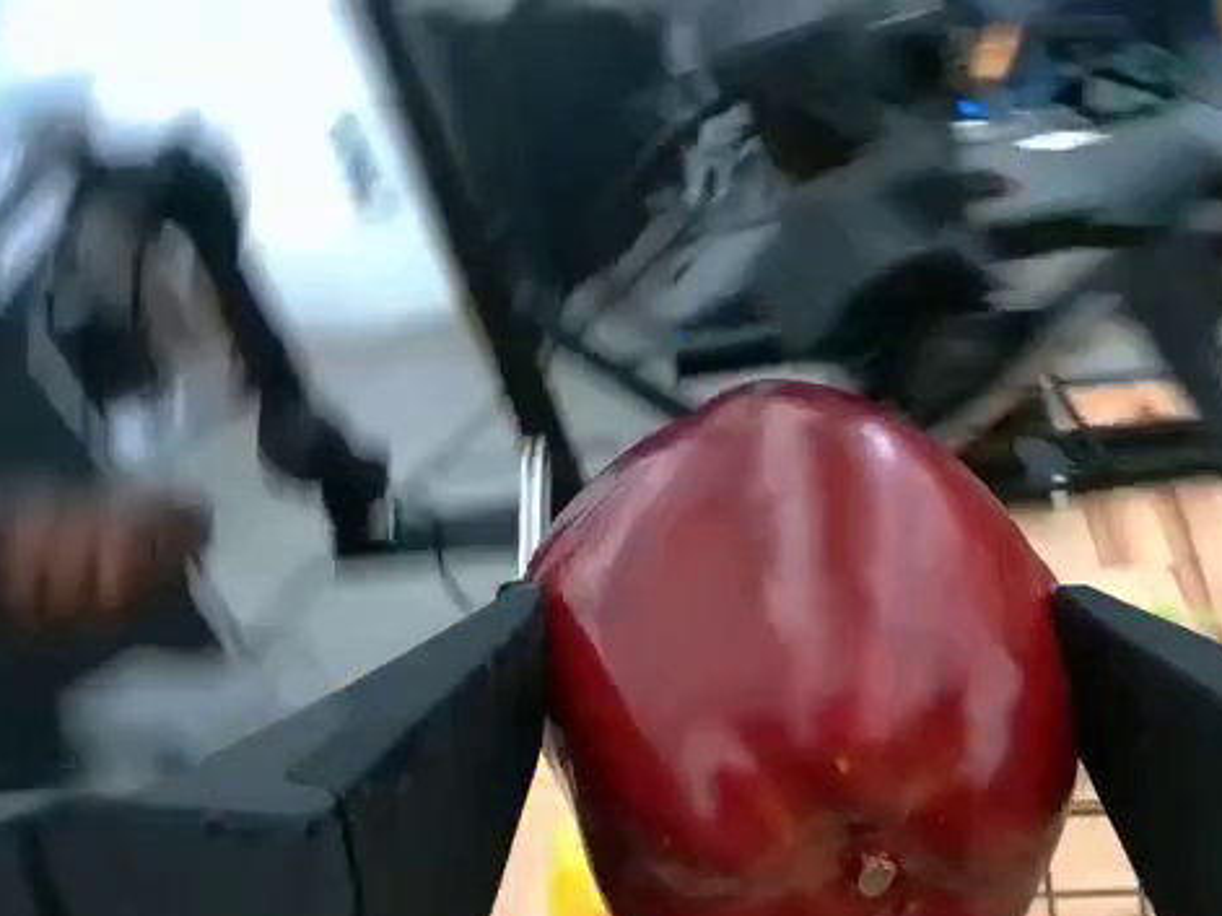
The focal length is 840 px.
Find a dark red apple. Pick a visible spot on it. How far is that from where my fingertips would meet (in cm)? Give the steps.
Where the fingertips would meet: pixel (812, 616), depth ≈ 10.9 cm
Dark red apple: pixel (802, 660), depth ≈ 8.9 cm
Ahead = object depth − fingertip depth = 8.9 − 10.9 = -2.0 cm
Right of the fingertips ≈ -0.3 cm
Down from the fingertips ≈ 0.1 cm
Straight-line distance = √(ahead² + right² + down²) = √((-2.0)² + (-0.3)² + 0.1²) = 2.0 cm
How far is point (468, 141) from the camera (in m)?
0.639
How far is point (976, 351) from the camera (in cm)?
26.0
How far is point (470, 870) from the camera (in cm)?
7.9
